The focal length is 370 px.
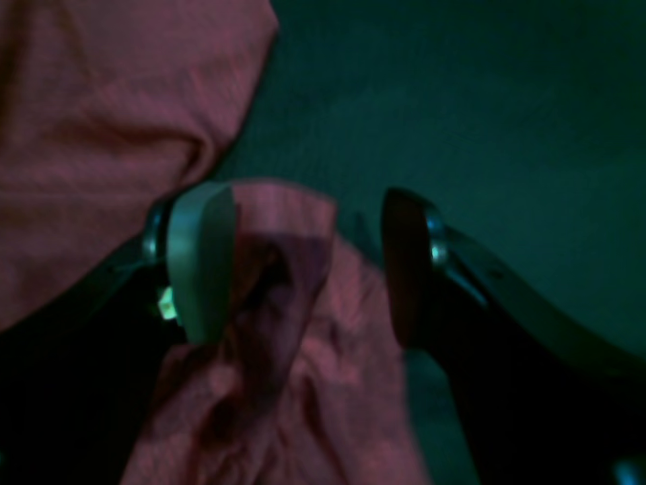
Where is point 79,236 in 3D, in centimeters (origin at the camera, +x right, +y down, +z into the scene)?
(-9.1, -0.2, 13.2)

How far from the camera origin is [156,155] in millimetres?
141

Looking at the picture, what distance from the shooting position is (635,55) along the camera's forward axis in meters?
0.181

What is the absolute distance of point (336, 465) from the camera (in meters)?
0.156

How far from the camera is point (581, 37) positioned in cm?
17.5

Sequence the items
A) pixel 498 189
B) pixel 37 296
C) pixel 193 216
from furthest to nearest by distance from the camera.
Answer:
pixel 498 189, pixel 37 296, pixel 193 216

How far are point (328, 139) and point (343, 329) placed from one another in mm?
80

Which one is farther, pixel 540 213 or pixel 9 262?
pixel 540 213

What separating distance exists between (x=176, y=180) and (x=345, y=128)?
7.3 cm

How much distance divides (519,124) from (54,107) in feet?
0.635

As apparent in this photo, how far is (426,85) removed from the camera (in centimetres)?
16.3

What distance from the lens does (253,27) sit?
0.475 ft

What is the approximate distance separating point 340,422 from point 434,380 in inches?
1.82

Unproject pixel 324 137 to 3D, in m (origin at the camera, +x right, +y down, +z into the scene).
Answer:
(0.000, -0.044, 0.155)

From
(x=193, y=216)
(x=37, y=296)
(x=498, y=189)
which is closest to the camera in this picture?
(x=193, y=216)

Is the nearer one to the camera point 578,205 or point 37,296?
point 37,296

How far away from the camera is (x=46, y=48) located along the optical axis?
0.435 feet

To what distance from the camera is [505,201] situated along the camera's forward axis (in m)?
0.172

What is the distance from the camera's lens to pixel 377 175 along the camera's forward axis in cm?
16.0

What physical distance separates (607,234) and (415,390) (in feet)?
0.387

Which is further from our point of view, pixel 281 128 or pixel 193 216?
pixel 281 128

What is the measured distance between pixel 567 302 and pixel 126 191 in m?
0.202

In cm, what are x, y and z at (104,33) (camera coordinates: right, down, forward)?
(-8.3, -8.0, 13.5)
